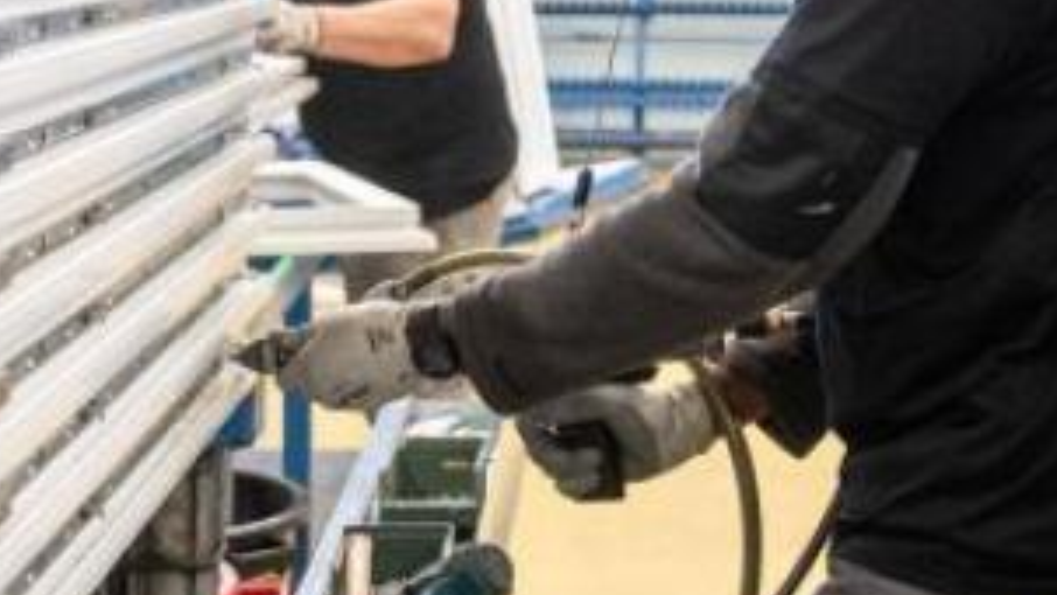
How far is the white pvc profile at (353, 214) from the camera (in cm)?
332.2
